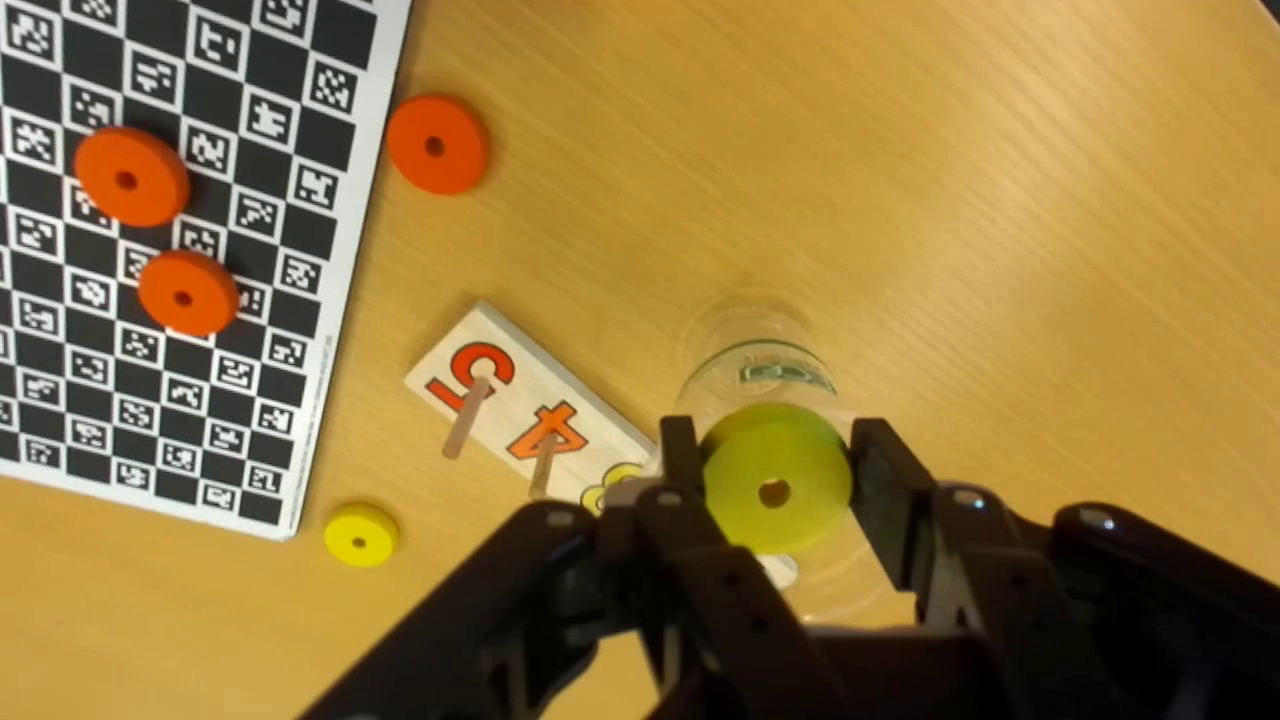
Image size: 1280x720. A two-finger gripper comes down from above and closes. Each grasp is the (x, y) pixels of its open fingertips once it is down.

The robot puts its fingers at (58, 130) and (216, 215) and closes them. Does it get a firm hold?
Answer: Yes

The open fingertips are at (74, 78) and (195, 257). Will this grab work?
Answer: No

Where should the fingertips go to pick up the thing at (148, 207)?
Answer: [[61, 201], [219, 145]]

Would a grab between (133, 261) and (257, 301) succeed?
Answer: Yes

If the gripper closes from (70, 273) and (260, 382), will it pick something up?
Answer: No

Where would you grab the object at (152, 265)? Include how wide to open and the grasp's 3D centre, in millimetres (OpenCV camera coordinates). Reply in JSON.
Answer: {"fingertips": [[127, 274], [257, 291]], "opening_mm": 51, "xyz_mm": [-186, -34, 304]}

